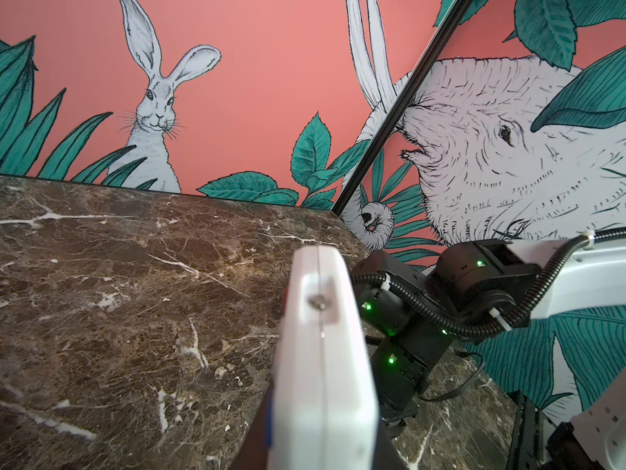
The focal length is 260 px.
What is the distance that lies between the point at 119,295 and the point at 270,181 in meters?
0.493

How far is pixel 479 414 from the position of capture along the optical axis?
534 millimetres

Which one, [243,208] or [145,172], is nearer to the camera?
[145,172]

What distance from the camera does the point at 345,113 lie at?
0.783m

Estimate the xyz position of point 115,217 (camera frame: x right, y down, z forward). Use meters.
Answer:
(-0.325, -0.027, 0.435)

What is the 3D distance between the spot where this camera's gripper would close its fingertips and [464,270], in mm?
220

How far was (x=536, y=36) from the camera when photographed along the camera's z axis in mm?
646

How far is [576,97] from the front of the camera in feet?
1.970

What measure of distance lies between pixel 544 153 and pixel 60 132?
1.006 meters

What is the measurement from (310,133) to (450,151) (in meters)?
0.426

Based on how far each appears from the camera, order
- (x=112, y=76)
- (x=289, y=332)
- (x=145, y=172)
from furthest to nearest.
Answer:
1. (x=145, y=172)
2. (x=112, y=76)
3. (x=289, y=332)

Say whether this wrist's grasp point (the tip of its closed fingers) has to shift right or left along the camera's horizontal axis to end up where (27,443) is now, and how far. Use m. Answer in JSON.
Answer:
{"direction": "left", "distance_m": 0.228}

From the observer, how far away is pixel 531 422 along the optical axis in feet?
1.971

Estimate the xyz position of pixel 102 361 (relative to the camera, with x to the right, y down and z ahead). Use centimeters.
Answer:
(-22.2, 12.4, 28.3)

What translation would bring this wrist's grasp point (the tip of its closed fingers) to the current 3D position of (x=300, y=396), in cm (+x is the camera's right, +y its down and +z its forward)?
(-0.2, -1.8, -4.3)

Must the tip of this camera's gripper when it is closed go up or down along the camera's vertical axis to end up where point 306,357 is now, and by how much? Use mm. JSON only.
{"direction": "up", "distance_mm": 23}

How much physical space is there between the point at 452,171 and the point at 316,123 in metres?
0.427

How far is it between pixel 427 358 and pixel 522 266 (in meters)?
0.124

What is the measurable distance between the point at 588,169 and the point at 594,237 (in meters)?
0.509

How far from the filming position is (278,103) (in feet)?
2.076

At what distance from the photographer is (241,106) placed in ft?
1.919

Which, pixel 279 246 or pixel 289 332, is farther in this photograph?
pixel 279 246

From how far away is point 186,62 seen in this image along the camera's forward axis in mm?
472

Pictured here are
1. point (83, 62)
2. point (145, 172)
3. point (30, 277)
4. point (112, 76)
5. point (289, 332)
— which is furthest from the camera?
point (145, 172)

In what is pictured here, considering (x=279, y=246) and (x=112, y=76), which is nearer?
(x=112, y=76)

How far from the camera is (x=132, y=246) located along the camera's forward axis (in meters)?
0.410

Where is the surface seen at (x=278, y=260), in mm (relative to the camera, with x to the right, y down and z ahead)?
(-76, 51, 577)
